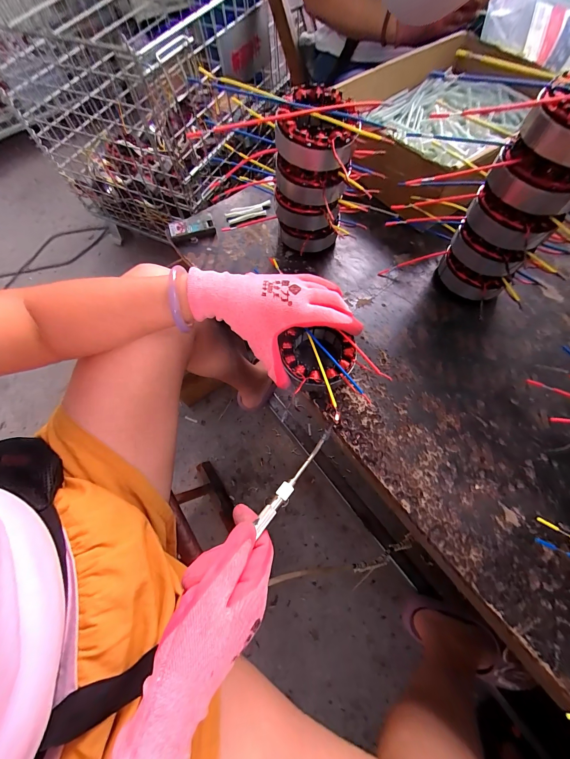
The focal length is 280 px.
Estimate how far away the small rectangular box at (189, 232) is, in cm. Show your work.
Endpoints: (169, 235), (213, 223)
Actual size ≈ 6.9 cm
Size in the image = sqrt((213 - 169)^2 + (235 - 223)^2) = 46 px
Depth = focal length * actual size / size in the image = 280 * 6.9 / 46 = 42.0 cm
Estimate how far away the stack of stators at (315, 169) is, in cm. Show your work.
Endpoints: (316, 85), (313, 253)
Actual size ≈ 20.6 cm
Size in the image = sqrt((316 - 313)^2 + (253 - 85)^2) = 168 px
Depth = focal length * actual size / size in the image = 280 * 20.6 / 168 = 34.3 cm
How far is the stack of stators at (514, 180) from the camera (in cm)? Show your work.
Endpoints: (569, 75), (447, 291)
Actual size ≈ 27.1 cm
Size in the image = sqrt((569 - 447)^2 + (291 - 75)^2) = 248 px
Depth = focal length * actual size / size in the image = 280 * 27.1 / 248 = 30.6 cm
